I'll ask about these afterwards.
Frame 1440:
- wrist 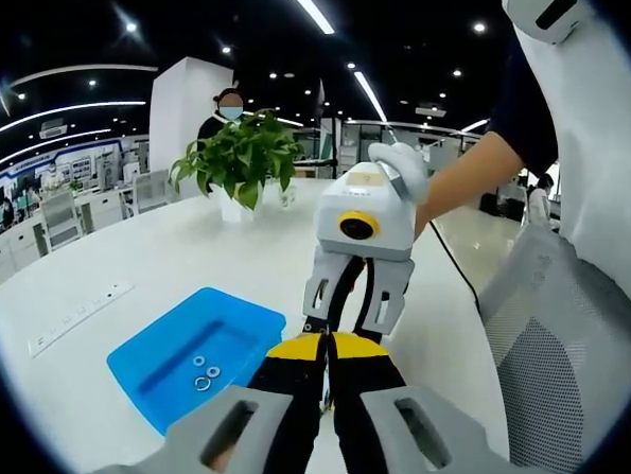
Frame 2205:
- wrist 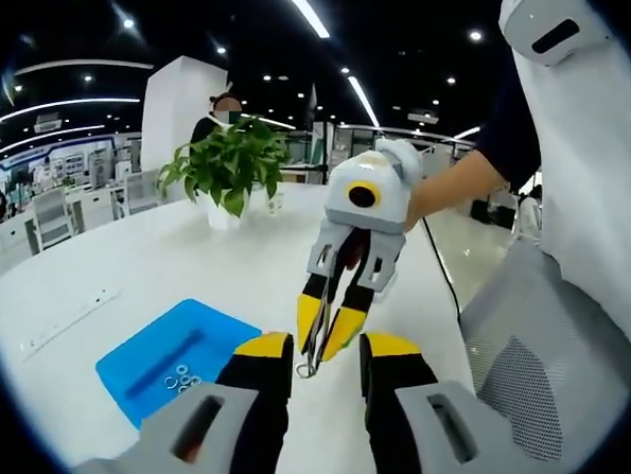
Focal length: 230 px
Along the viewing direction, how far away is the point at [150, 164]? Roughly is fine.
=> 9ft
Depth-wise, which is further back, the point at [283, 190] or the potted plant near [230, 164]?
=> the point at [283, 190]
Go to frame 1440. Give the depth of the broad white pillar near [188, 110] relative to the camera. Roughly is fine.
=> 8ft
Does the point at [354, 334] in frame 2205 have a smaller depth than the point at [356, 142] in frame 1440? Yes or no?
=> yes
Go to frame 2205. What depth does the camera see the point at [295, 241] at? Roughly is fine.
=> 2ft
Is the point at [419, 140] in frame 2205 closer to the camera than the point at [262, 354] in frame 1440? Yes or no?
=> no
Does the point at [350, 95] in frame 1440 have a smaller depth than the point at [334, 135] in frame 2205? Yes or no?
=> yes
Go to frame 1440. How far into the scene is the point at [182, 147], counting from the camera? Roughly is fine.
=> 8ft
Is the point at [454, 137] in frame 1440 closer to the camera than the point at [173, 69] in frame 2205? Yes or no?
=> no
